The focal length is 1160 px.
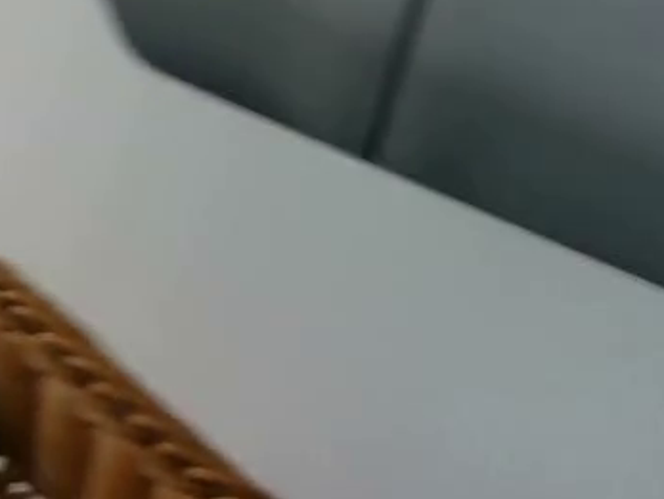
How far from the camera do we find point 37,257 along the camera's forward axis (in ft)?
1.66

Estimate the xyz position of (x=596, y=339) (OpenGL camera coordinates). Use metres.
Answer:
(0.118, -0.040, -0.523)

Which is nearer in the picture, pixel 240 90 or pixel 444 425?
pixel 444 425

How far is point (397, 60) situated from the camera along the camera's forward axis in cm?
55.6

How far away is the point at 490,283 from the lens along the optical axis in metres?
0.53

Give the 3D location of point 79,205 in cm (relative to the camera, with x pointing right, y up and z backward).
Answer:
(-11.2, 2.0, -51.8)

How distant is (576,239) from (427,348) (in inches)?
6.17

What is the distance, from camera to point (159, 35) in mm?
620

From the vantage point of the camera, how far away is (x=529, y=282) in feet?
1.74

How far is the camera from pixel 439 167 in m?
0.62

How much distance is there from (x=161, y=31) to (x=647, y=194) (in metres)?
0.26

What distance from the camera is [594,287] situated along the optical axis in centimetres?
53.3

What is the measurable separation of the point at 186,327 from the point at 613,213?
0.23 meters

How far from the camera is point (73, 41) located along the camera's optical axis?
1.812ft

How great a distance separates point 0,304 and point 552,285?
25.7 cm

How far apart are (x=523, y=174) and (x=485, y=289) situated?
95 millimetres

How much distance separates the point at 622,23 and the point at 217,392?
22.7 centimetres

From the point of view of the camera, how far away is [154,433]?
366 millimetres

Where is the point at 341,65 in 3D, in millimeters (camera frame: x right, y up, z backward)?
(5, 92, -579)

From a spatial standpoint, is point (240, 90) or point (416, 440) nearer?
point (416, 440)
